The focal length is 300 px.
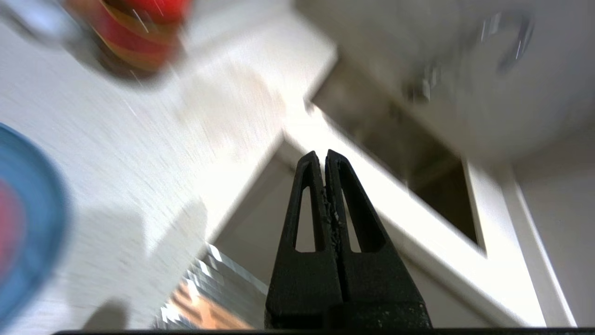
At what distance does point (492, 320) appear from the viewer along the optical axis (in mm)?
601
